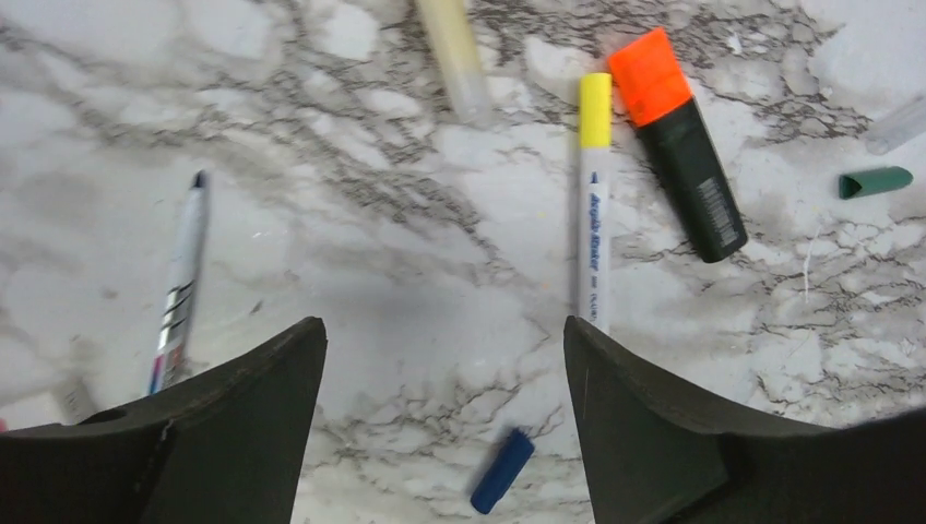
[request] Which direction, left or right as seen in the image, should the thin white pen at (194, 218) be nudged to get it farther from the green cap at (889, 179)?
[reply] Left.
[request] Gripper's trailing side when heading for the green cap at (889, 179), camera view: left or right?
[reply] Left.
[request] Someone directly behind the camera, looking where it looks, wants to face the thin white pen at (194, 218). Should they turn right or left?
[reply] Left.
